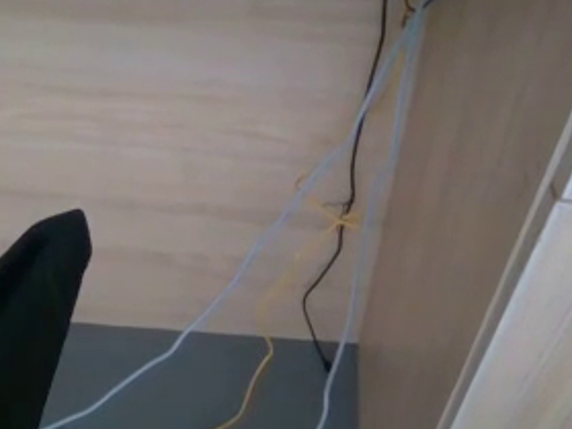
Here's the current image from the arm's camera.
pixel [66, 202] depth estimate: 109.3 centimeters
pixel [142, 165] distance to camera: 102.0 centimeters
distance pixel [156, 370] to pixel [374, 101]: 61.9 centimeters
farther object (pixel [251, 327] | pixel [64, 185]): pixel [251, 327]
